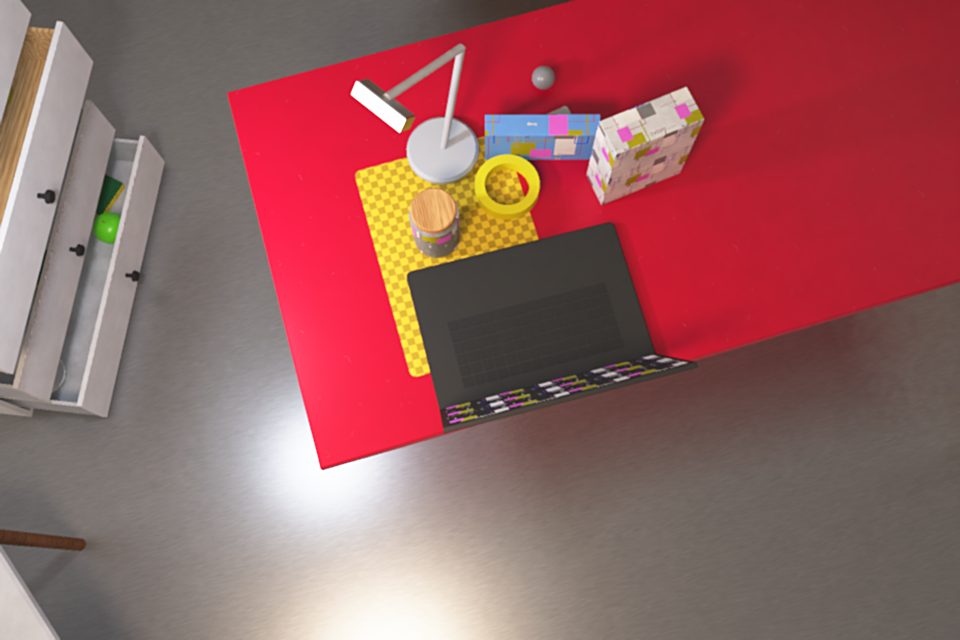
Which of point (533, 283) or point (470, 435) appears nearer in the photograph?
point (533, 283)

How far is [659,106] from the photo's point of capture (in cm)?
140.2

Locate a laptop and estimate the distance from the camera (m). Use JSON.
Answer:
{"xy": [533, 327], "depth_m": 1.495}

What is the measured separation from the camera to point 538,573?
211.7 centimetres

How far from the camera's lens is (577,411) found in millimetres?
2218

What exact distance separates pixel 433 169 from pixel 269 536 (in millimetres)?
1033

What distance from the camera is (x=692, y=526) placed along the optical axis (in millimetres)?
2141

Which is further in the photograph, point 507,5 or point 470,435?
point 507,5

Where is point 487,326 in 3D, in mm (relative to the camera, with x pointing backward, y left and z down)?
(-1495, -12, 10)

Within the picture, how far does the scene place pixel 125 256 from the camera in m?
2.220

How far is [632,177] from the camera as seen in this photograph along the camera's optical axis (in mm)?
1502

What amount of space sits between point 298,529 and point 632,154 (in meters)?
1.229

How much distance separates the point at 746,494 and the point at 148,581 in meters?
1.388

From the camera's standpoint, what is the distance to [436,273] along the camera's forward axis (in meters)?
1.522

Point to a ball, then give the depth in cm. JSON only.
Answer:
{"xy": [543, 77], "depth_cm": 159.1}

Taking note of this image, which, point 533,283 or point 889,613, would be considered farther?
point 889,613

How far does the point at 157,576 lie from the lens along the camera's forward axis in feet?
6.970

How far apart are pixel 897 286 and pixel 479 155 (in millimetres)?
723

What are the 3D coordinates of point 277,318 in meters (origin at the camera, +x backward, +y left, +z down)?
(-2.289, 0.498, -0.004)
